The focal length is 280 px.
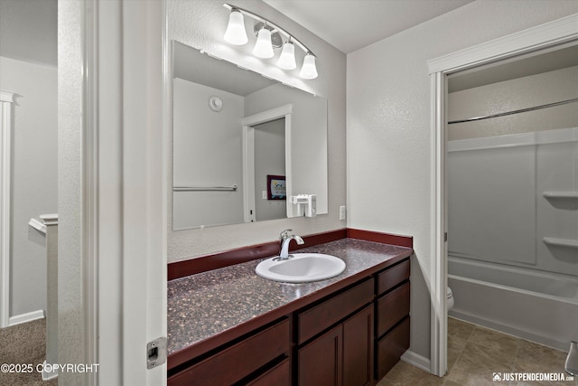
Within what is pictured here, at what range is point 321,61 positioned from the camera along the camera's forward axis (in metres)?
2.16

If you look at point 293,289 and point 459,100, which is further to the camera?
point 459,100

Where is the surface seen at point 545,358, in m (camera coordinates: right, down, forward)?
(1.84, 1.18, 2.01)

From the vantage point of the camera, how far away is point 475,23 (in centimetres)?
174

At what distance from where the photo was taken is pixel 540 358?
6.60 feet

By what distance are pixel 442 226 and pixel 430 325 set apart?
27.2 inches

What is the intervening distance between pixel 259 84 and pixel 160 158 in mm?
1293

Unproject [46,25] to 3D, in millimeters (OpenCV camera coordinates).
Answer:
(-1550, -1068, 1799)

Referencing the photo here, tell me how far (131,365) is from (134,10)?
2.18ft

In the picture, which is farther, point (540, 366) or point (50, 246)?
point (540, 366)

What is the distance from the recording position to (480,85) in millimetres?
2953

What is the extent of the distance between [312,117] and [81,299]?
5.95ft

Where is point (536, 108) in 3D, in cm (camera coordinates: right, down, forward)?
(224, -77, 255)

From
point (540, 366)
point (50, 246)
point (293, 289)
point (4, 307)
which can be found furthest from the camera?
point (4, 307)

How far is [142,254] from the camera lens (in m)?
0.54

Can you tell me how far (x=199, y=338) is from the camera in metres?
0.83

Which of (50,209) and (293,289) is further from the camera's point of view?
(50,209)

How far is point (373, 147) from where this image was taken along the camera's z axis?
2.22 m

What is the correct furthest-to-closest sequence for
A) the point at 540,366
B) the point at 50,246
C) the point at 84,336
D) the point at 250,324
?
1. the point at 540,366
2. the point at 50,246
3. the point at 250,324
4. the point at 84,336

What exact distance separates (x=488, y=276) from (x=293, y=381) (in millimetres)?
2686

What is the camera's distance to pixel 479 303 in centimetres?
250

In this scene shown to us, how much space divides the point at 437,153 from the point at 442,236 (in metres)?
0.56

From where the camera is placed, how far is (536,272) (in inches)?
105
